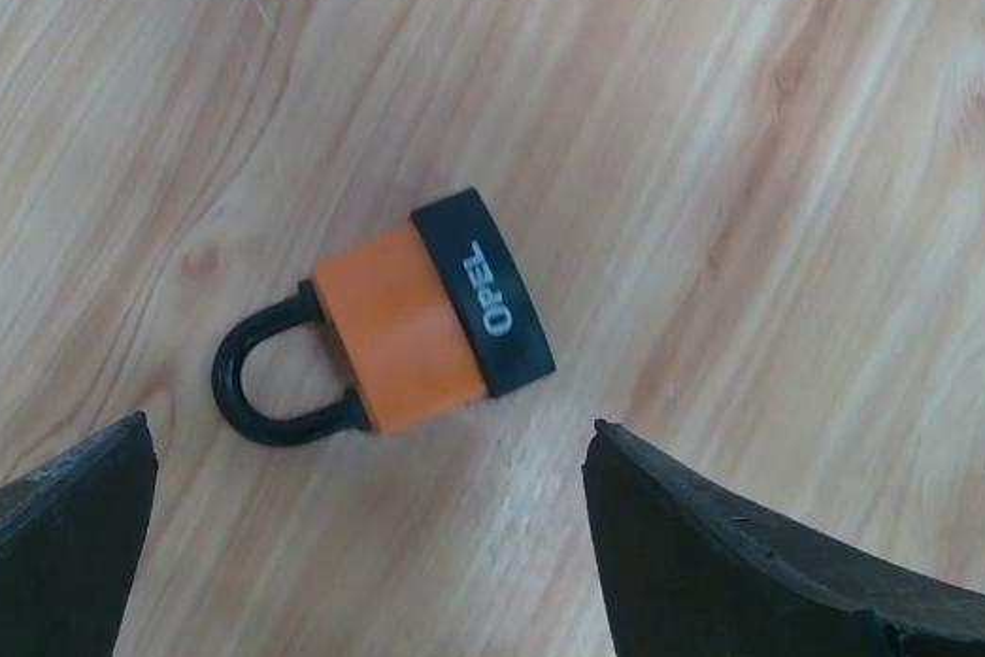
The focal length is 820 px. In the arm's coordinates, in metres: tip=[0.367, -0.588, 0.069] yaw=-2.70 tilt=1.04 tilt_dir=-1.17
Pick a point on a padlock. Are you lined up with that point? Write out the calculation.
Padlock: at (404, 331)
Spot straight below the gripper: (355, 444)
Error right in the image ≈ 0.009 m
Error up in the image ≈ 0.024 m
Image right, in the arm's axes = (cos(yaw), sin(yaw)) = (cos(-2.70), sin(-2.70)) = (-0.904, -0.427)
Image up, in the arm's axes = (-sin(yaw), cos(yaw)) = (0.427, -0.904)
Move = error right · image right + error up · image up = 0.009 · (-0.904, -0.427) + 0.024 · (0.427, -0.904) = (0.002, -0.026) m
Target = tip + move = (0.367, -0.588) + (0.002, -0.026) = (0.369, -0.614) m
Length of the move = √(0.002² + (-0.026)²) = 0.026 m
Lined up (within 0.02 m)? 0.026 ≥ 0.02, so no
